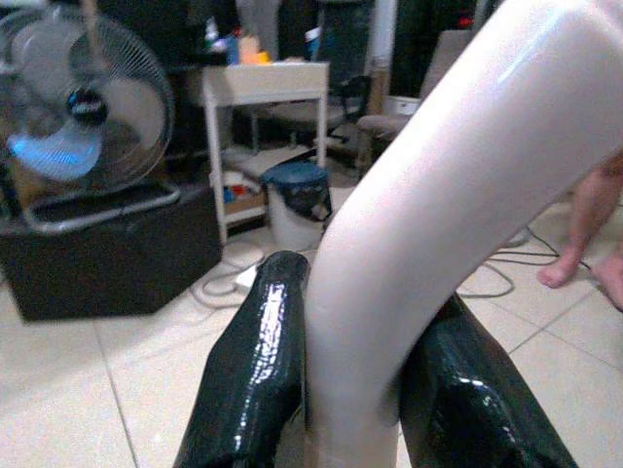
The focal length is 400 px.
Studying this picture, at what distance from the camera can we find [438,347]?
0.205 feet

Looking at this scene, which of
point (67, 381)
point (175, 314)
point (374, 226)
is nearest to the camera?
point (374, 226)

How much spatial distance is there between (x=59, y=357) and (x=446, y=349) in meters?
1.16

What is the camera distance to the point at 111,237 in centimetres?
101.2

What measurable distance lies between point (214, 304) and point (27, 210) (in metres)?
0.56

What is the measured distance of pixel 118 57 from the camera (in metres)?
0.99

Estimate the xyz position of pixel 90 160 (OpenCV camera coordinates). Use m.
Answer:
(-0.564, -0.177, 1.002)

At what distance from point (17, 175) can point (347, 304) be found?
56.95 inches

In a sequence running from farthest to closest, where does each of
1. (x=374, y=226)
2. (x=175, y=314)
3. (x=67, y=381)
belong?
(x=175, y=314) > (x=67, y=381) > (x=374, y=226)

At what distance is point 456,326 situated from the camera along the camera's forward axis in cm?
6.5

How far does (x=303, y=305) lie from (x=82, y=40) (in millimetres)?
1140

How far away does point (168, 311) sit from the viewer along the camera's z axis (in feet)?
3.73

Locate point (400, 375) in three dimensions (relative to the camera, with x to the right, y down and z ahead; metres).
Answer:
(0.016, 0.026, 0.070)

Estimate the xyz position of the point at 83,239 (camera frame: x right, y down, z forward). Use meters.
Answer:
(-0.584, 0.024, 1.006)

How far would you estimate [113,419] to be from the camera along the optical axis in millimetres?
845

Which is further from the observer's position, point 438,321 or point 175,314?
point 175,314

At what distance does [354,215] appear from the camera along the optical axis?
0.06 m

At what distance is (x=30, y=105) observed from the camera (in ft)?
3.02

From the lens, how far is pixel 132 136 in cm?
105.5

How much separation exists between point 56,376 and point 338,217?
1.11 metres

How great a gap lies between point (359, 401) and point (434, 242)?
0.03m

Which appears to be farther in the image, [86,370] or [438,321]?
[86,370]

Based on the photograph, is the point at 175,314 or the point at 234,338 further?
the point at 175,314
